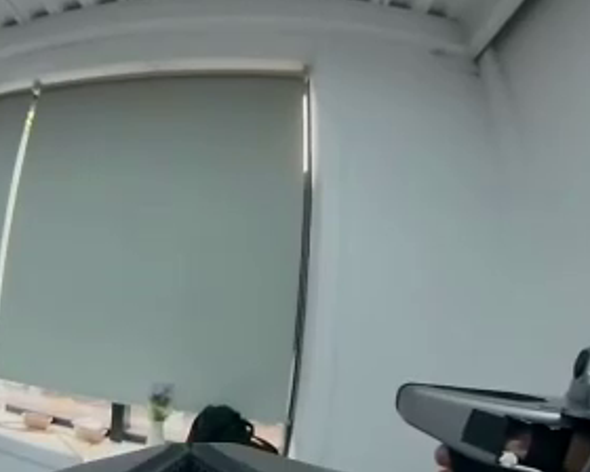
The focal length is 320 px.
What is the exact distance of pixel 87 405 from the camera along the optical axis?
52.14 inches

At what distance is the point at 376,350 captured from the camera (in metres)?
1.367

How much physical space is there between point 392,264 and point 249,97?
1144 millimetres

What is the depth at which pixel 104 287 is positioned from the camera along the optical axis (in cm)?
138.5

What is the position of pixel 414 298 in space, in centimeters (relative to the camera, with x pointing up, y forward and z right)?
(-26.1, 145.2, 53.6)

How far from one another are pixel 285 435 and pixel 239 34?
212.4 centimetres

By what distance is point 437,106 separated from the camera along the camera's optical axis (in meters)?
1.731

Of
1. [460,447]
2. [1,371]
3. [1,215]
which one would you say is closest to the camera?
[460,447]

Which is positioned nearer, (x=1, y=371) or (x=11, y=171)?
(x=1, y=371)

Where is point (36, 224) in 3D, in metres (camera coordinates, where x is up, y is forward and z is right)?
(0.116, 1.388, -1.401)

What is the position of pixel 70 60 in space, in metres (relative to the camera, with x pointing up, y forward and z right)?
(1.135, 1.507, -1.235)

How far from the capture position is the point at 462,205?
160.8 centimetres

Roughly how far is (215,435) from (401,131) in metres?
1.651

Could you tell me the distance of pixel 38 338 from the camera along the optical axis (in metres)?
1.250

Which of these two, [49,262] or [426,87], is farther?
[426,87]

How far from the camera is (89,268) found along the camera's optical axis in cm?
139.1

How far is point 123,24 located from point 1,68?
0.951m

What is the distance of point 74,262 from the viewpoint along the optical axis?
54.48 inches

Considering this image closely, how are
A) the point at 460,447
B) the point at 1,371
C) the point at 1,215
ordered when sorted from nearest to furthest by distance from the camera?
the point at 460,447 → the point at 1,371 → the point at 1,215

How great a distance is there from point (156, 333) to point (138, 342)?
10.9 cm

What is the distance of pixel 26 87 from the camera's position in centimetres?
154.3

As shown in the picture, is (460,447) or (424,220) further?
(424,220)

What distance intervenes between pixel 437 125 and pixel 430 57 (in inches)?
18.32
